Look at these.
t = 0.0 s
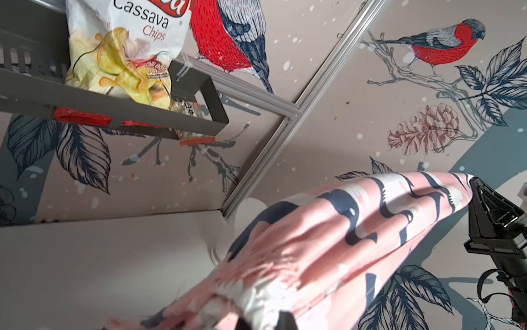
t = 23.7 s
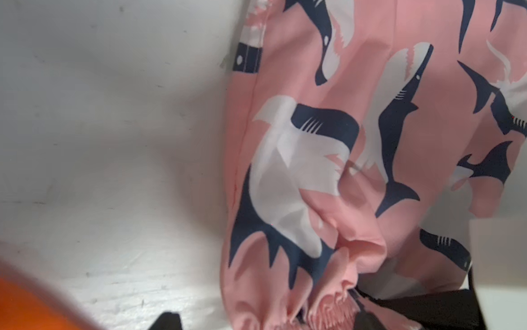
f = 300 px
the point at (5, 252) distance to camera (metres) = 0.123
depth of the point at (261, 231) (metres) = 0.140
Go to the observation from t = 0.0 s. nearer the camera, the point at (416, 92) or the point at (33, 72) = point at (33, 72)
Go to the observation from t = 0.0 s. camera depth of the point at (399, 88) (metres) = 0.756
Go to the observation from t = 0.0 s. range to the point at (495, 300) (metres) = 0.637
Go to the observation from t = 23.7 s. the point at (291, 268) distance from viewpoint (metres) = 0.143
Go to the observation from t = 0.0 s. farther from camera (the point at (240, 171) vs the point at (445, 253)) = point at (240, 171)
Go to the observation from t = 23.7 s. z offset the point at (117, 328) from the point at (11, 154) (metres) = 0.024
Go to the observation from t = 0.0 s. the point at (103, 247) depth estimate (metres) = 0.681
